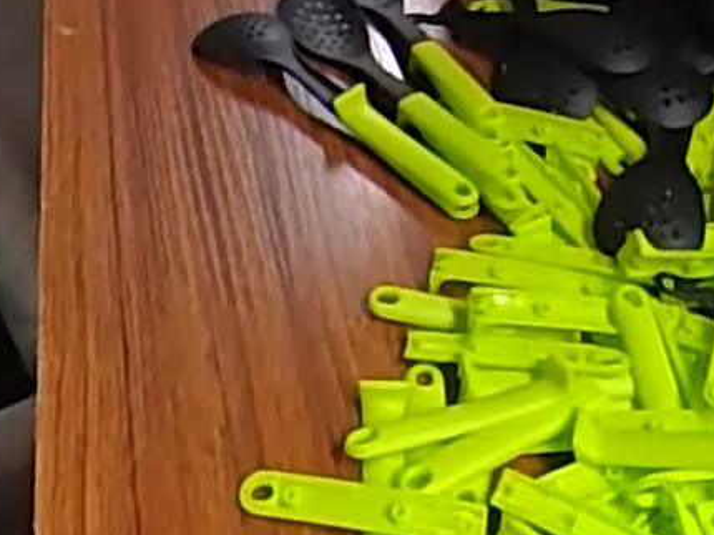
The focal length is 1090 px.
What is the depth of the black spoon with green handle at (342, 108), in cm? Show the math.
Edge pixels: (204, 27), (479, 200)
Actual size ≈ 14.4 cm
Apparent size = √((479 - 204)² + (200 - 27)²) = 325 px
Depth = focal length · actual size / apparent size = 1090 · 14.4 / 325 = 48.3 cm
